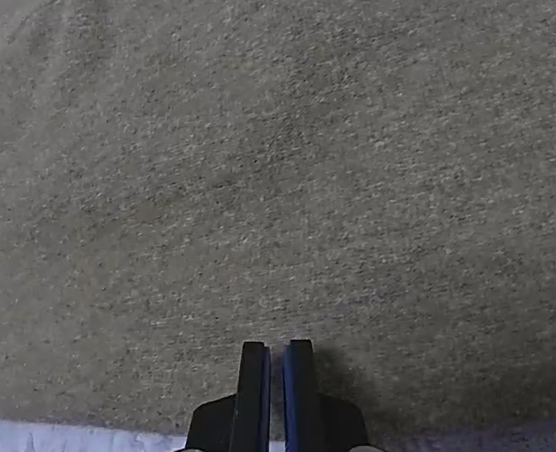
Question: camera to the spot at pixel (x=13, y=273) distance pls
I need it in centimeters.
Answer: 19.5 cm

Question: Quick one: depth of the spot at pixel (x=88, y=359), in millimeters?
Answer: 176 mm

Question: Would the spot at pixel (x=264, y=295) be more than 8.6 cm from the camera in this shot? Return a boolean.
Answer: true

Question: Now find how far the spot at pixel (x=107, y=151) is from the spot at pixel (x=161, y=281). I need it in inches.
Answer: 2.0 in

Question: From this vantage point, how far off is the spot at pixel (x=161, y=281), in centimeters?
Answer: 16.2 cm

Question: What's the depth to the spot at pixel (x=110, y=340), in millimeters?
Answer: 170 mm

